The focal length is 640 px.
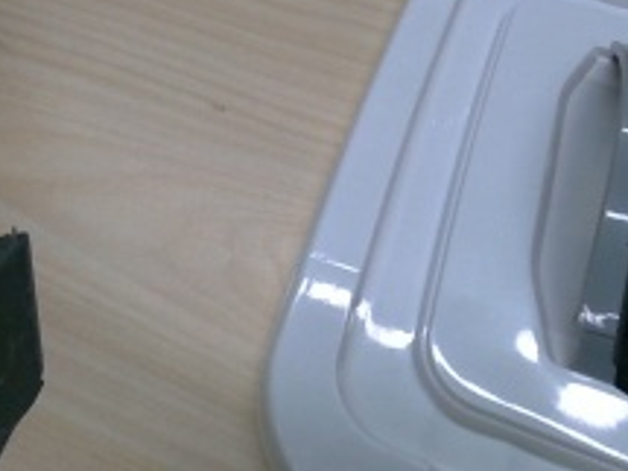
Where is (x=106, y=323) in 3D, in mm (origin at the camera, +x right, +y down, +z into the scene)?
(-57, 24, 172)

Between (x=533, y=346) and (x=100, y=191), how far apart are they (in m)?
0.135

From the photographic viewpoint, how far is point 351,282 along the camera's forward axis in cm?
18.0

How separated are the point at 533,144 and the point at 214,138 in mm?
105

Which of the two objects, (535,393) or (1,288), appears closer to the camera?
(1,288)

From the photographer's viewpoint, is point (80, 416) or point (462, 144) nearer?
point (80, 416)

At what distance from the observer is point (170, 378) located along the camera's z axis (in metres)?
0.167

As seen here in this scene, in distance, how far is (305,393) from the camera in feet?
0.550

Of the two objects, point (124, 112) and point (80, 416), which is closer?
point (80, 416)

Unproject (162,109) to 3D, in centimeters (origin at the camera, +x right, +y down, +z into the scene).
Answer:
(-5.2, -4.3, 21.1)

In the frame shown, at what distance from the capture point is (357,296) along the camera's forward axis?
18.1cm

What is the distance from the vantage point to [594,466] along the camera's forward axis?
17.0 cm

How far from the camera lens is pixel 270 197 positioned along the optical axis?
7.85 inches

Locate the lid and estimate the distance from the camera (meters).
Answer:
(468, 302), 0.187 meters

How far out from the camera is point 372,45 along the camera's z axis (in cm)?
23.7

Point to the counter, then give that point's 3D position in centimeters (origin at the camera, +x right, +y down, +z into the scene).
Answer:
(208,39), at (-3.9, -7.2, 22.9)

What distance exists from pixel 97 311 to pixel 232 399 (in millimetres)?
45

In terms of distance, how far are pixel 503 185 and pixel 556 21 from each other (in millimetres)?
82

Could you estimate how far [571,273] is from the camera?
0.620ft
